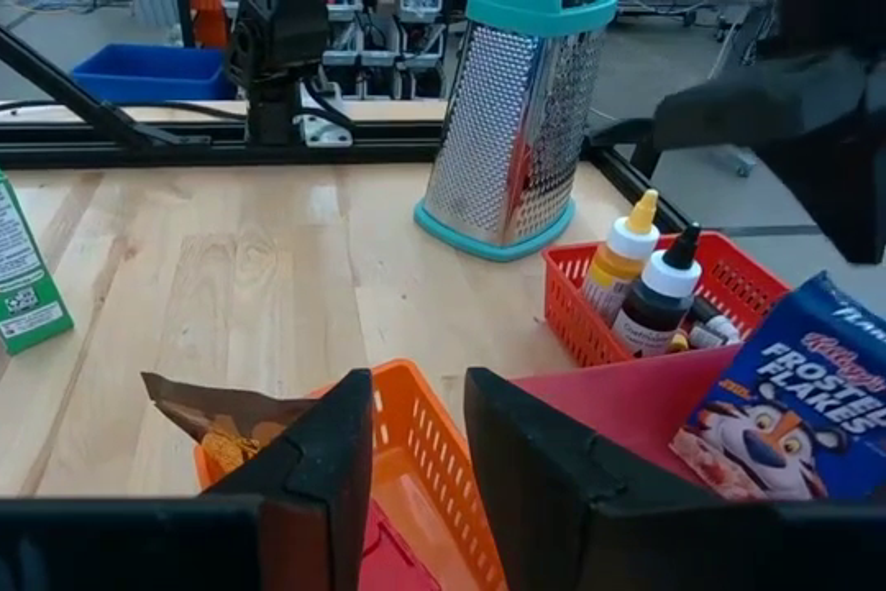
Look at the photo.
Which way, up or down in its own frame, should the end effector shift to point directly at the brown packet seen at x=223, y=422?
down
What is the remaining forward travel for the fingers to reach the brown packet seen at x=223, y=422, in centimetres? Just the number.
6.7
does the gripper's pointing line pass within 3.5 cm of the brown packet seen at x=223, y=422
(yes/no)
no
